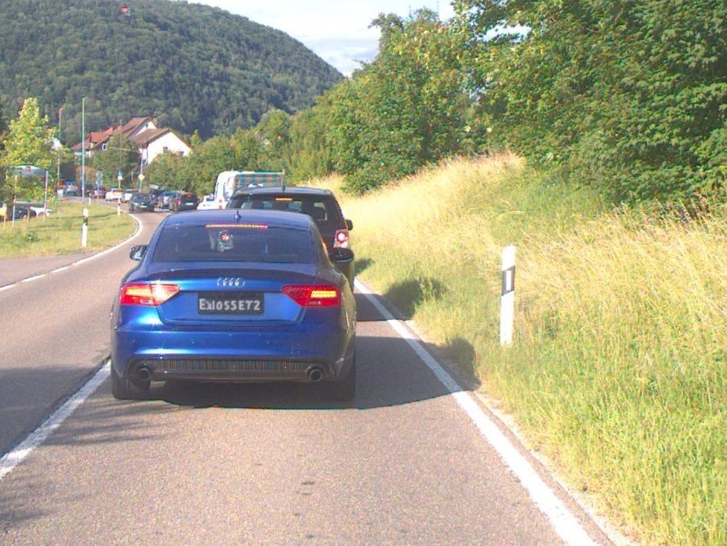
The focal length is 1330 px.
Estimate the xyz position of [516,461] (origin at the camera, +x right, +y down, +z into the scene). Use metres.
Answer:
(0.90, 1.05, 7.89)

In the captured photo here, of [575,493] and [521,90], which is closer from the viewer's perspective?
[575,493]

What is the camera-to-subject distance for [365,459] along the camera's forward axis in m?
7.79

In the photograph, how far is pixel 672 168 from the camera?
70.9 feet

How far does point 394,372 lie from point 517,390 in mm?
1845

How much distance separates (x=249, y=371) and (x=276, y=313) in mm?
422

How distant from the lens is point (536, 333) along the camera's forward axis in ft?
43.4

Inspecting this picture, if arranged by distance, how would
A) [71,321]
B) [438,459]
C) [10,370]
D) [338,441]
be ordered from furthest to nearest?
[71,321] > [10,370] > [338,441] > [438,459]

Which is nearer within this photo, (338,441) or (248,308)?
(338,441)

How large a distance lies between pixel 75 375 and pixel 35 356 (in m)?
1.41

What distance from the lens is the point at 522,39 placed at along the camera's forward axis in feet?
100

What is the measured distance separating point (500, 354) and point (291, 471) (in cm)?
456

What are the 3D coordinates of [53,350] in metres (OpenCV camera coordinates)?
(-3.01, 0.72, 12.94)

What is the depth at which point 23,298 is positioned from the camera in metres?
19.3

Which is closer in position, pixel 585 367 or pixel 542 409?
pixel 542 409

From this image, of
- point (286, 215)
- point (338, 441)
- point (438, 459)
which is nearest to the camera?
point (438, 459)

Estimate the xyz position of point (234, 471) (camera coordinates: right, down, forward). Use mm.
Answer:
(-719, 1051, 7455)

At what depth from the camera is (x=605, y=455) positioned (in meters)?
7.35

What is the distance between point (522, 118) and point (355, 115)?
3516cm

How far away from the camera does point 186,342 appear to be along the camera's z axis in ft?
29.7

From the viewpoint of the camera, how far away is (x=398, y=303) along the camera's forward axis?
1957 centimetres

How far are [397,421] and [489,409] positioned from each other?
0.99 meters

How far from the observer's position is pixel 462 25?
100 feet
